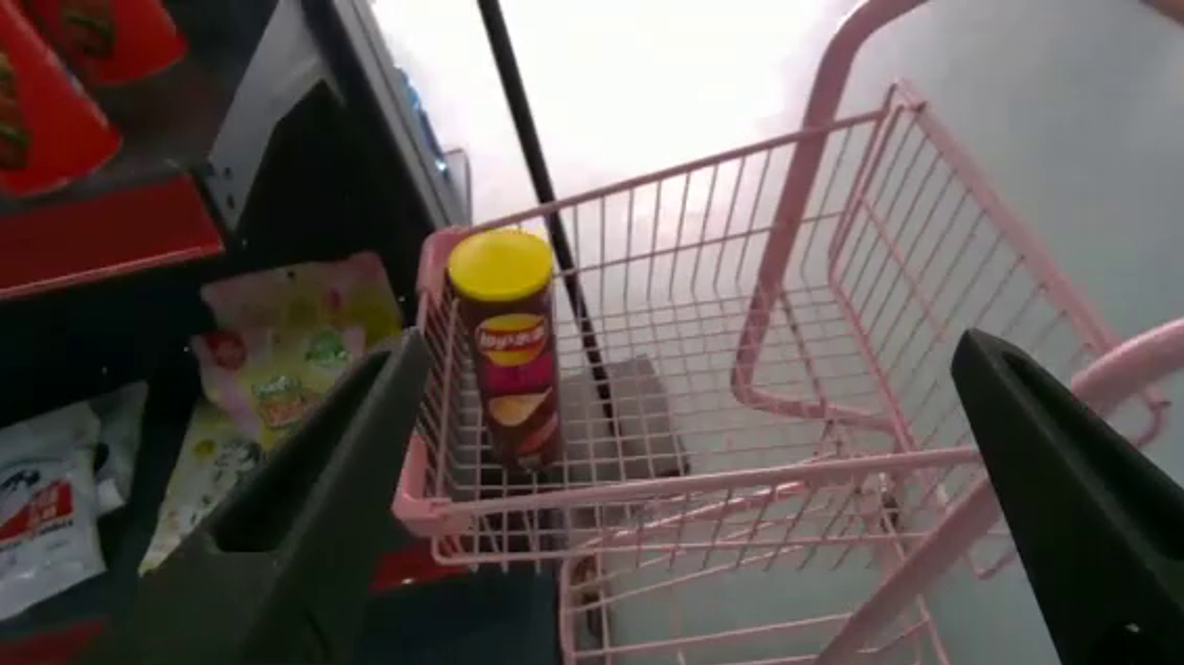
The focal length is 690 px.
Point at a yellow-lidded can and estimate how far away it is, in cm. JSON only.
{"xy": [498, 270], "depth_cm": 45.3}
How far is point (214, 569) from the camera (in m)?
0.073
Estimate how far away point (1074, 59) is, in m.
2.143
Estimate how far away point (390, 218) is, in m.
0.666
